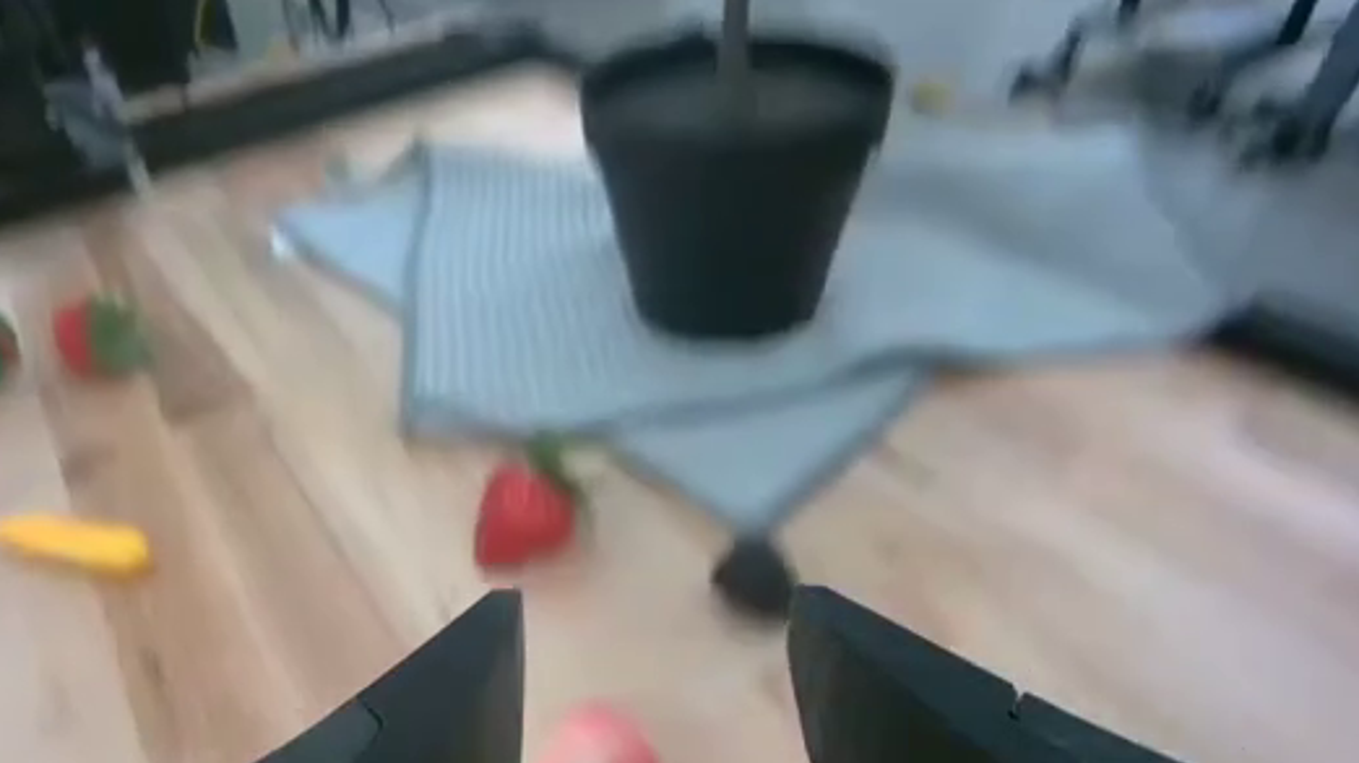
[INFO] the dark berry width across (centimetres): 2
[INFO] distance from camera to the dark berry (centimetres): 25
